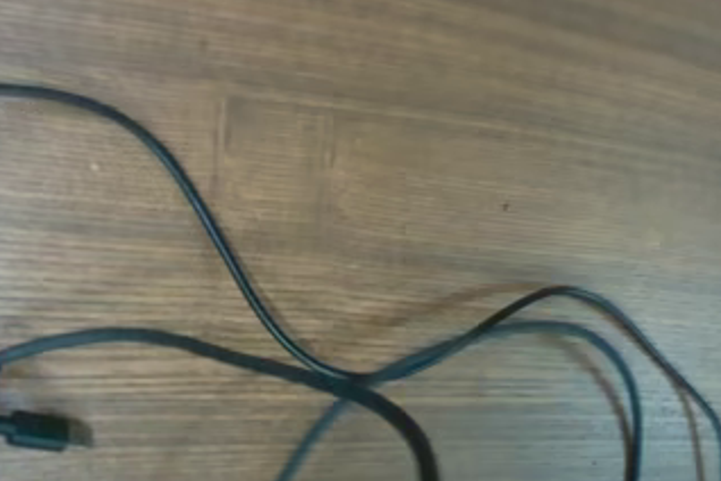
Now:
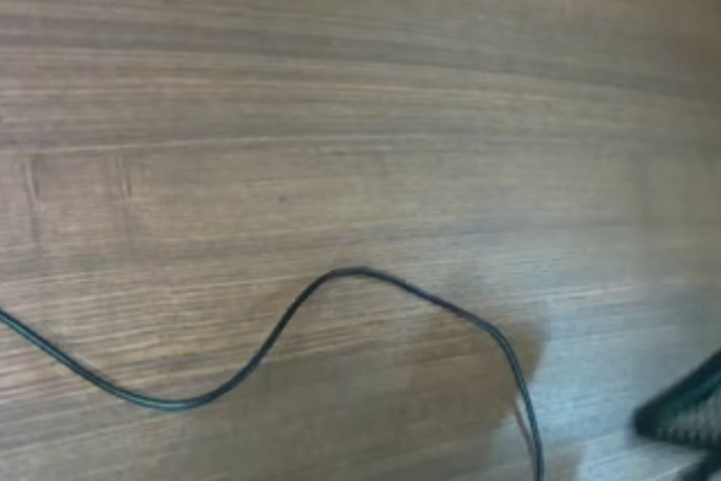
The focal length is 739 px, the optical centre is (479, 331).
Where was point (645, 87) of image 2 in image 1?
out of view
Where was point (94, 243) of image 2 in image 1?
[275, 220]
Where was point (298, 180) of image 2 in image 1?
[529, 187]
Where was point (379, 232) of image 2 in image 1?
[606, 270]
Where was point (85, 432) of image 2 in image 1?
[210, 444]
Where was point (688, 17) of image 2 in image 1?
out of view
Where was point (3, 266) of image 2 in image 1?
[165, 228]
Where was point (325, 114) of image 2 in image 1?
[582, 110]
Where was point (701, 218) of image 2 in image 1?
out of view
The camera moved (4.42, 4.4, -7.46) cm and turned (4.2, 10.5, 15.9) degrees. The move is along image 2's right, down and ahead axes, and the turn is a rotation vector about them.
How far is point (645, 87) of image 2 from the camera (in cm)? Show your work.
Same point in image 1: out of view, so can't triangulate
Estimated depth ≈ 53.5 cm
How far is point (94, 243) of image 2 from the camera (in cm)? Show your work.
Same point in image 1: (275, 220)
Lens distortion: small
With the camera's turn undone = (275, 220) rotated by (-4.2, -10.5, -15.9) degrees = (106, 352)
Disparity in y = 352 - 243 = 109 px
Pixels from centre = 352 - 331 = 21 px
Depth = (focal length · move down - pixels from centre · move ahead) / disparity = (739 · 4.4 - 21 · (-7.46)) / 109 = (3251.6 - (-156.66)) / 109 = 3408.26 / 109 = 31.3 cm
